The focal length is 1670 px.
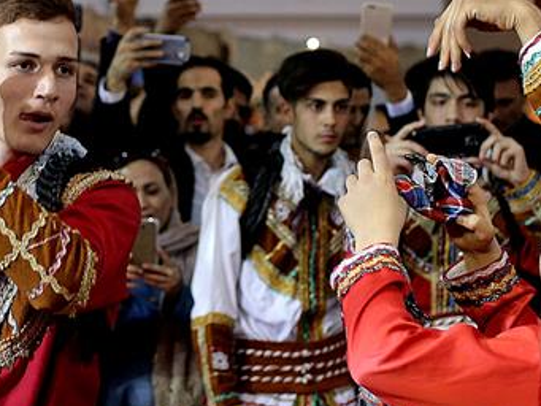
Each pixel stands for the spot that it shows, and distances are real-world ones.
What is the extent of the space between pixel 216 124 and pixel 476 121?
151 cm

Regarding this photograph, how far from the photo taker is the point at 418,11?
48.2ft

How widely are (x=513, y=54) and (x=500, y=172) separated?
69.4 inches

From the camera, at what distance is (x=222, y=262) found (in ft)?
13.6

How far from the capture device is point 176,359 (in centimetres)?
446

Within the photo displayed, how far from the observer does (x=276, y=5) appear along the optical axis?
48.4 feet

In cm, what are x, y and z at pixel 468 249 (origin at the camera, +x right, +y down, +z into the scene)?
(33, 8, 288)

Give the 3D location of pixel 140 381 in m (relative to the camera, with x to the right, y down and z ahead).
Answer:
(-0.35, 0.48, 4.46)

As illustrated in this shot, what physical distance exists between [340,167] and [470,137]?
1.14ft

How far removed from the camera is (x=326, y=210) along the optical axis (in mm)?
4216

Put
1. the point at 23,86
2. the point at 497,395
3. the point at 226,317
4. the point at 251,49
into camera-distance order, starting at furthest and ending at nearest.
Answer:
the point at 251,49 → the point at 226,317 → the point at 23,86 → the point at 497,395

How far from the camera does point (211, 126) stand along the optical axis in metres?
5.54

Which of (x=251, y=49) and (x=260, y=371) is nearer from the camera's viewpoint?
(x=260, y=371)

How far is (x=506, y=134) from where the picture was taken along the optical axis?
513cm

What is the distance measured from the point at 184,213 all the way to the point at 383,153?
269 cm

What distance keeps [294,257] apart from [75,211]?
1312 millimetres

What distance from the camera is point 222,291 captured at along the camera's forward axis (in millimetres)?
4133

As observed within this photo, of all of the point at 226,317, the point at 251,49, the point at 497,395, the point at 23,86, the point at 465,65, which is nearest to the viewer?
the point at 497,395

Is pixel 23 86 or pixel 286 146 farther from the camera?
pixel 286 146

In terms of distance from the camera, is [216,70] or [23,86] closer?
[23,86]

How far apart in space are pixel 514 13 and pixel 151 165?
1.77 m

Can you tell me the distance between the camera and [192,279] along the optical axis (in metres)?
4.43

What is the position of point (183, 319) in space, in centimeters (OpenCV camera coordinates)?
(-24, 32, 458)
